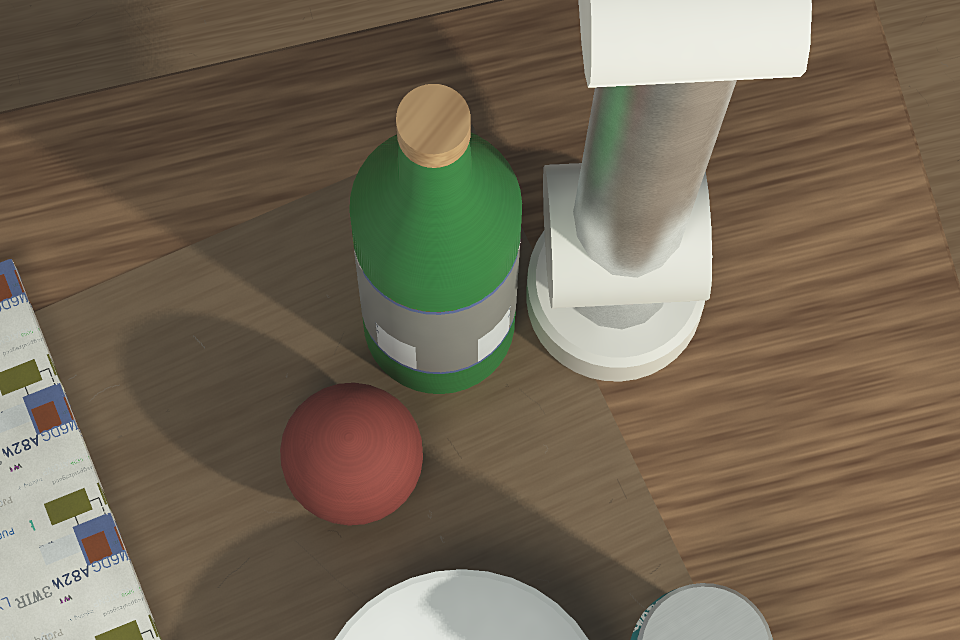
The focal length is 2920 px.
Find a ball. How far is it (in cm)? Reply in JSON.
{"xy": [351, 454], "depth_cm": 137.2}
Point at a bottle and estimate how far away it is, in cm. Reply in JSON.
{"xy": [436, 247], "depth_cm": 124.9}
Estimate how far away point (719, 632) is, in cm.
130.9
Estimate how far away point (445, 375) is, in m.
1.416
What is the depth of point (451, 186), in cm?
121.1
